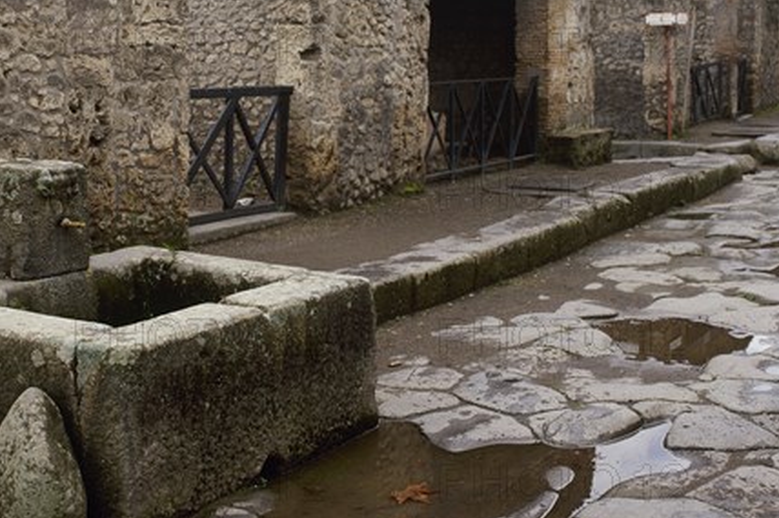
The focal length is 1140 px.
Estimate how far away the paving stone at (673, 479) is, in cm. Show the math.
Opposite edges: (605, 498), (719, 452)
Physical size ≈ 39.1 cm
Apparent size = √((719 - 605)² + (498 - 452)²) = 123 px
Depth = focal length × physical size / apparent size = 1140 × 39.1 / 123 = 362.4 cm
